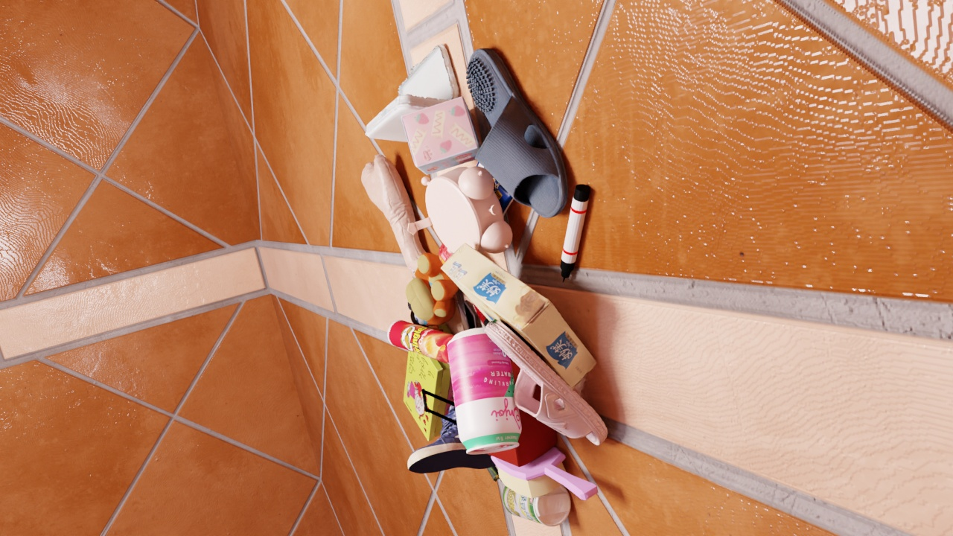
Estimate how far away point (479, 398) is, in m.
0.925
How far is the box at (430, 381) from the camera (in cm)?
136.0
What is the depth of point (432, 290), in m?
1.206
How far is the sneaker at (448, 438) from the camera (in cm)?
119.4
